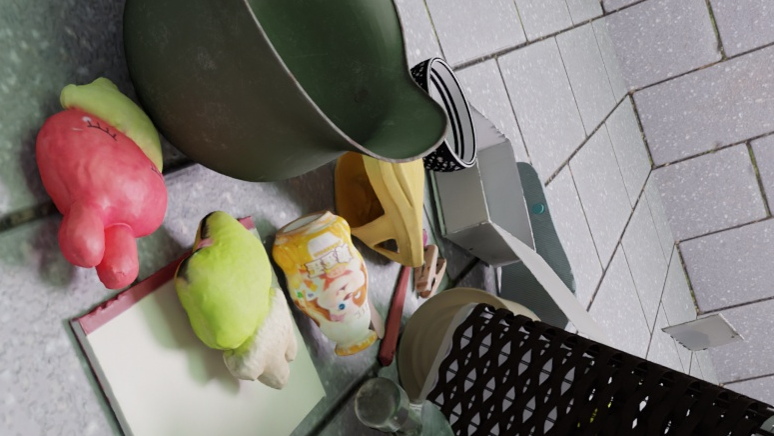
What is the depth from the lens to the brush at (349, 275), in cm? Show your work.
Edges: (320, 217), (360, 351)
Physical size parallel to the image plane ≈ 12.0 cm
Size in pixels = √((360 - 320)² + (351 - 217)²) = 140 px
Focal length ≈ 920 px
Distance = focal length · physical size / size in pixels = 920 · 12.0 / 140 = 78.9 cm
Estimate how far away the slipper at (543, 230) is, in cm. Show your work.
Edges: (532, 166), (512, 300)
Physical size parallel to the image plane ≈ 17.1 cm
Size in pixels = √((532 - 512)² + (300 - 166)²) = 135 px
Distance = focal length · physical size / size in pixels = 920 · 17.1 / 135 = 116.5 cm
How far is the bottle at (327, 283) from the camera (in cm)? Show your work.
Edges: (299, 218), (357, 352)
Physical size parallel to the image plane ≈ 11.3 cm
Size in pixels = √((357 - 299)² + (352 - 218)²) = 146 px
Distance = focal length · physical size / size in pixels = 920 · 11.3 / 146 = 71.2 cm
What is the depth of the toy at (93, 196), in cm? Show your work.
Edges: (69, 84), (126, 287)
Physical size parallel to the image plane ≈ 12.0 cm
Size in pixels = √((126 - 69)² + (287 - 84)²) = 211 px
Distance = focal length · physical size / size in pixels = 920 · 12.0 / 211 = 52.3 cm
